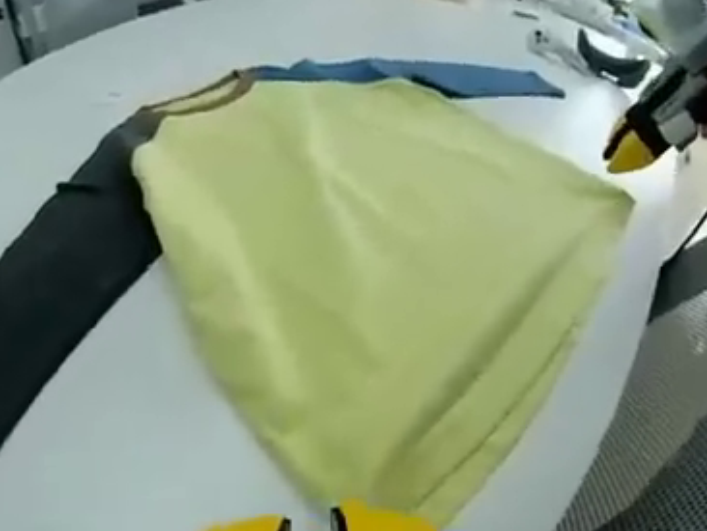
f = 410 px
Q: The spot at (373, 20) is it farther from camera than the spot at (143, 182)?
Options: Yes | No
A: Yes
Q: In this image, which is closer: the spot at (228, 161) or the spot at (282, 296)?
Options: the spot at (228, 161) | the spot at (282, 296)
A: the spot at (282, 296)
Q: What's the camera depth reading for the spot at (385, 425)?
Options: 31cm | 9cm | 5cm | 17cm
A: 17cm
Q: I'd like the distance from the camera to the spot at (617, 503).
Options: 7cm | 14cm | 4cm
A: 14cm
Q: Depth reading at the spot at (561, 344)?
Options: 38cm | 21cm | 11cm | 70cm
A: 21cm
